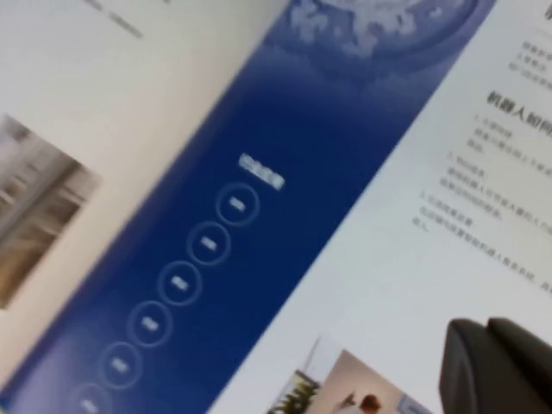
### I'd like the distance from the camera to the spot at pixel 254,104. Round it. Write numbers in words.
twenty-one centimetres

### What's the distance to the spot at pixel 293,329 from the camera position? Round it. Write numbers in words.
eighteen centimetres

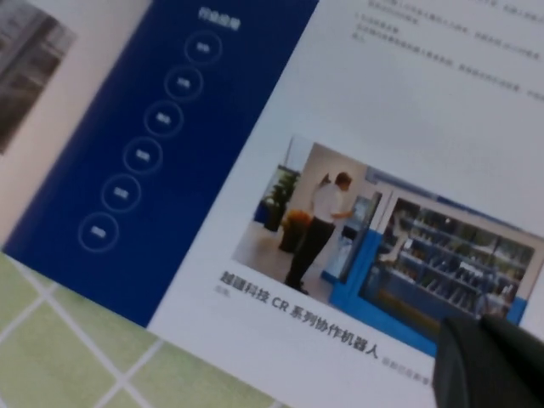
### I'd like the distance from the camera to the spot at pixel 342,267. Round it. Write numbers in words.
twenty centimetres

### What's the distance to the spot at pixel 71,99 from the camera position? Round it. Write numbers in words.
twenty-three centimetres

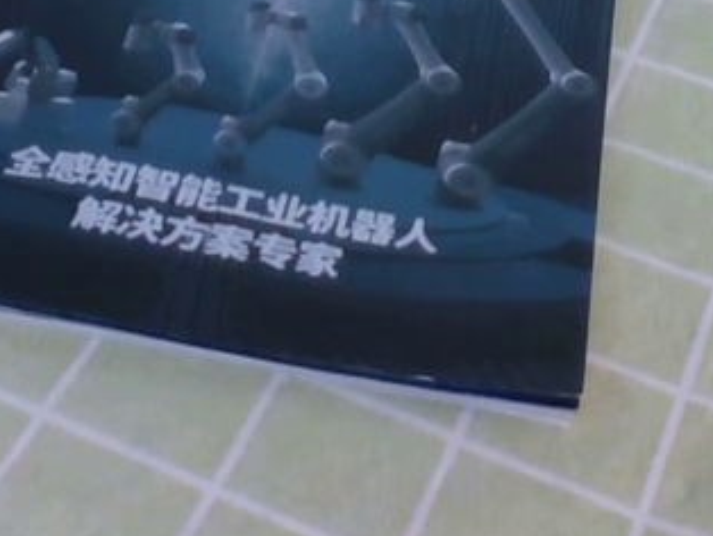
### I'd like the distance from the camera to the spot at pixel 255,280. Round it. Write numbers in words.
thirty-seven centimetres

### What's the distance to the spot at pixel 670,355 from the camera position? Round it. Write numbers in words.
thirty-seven centimetres

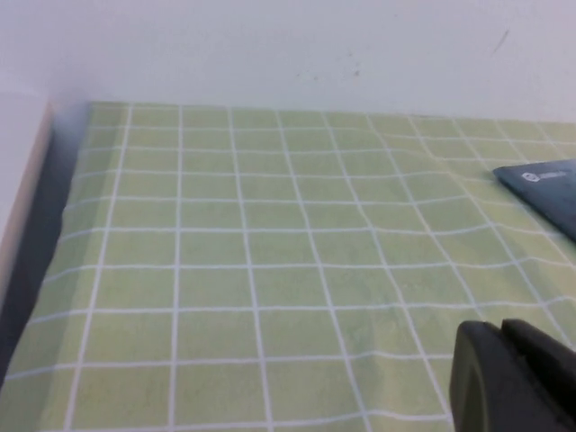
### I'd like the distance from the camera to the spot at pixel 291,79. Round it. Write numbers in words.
fifty-eight centimetres

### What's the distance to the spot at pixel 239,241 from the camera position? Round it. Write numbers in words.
thirty-nine centimetres

